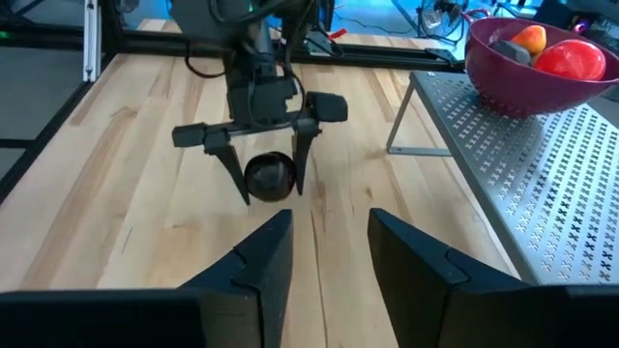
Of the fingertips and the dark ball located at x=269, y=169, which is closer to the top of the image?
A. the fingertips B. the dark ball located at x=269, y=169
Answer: B
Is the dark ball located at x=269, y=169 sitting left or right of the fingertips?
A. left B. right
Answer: A
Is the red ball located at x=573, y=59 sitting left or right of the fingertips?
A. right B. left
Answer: A
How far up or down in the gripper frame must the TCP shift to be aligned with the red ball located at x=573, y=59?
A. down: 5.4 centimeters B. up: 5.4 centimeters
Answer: B
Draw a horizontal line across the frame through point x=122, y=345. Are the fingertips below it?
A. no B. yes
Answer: A
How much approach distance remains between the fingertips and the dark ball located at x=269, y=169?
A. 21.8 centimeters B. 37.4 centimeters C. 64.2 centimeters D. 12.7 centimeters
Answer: A
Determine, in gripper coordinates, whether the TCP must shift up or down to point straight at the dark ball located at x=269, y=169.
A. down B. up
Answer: A
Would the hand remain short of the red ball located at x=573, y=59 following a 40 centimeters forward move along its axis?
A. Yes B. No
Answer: B
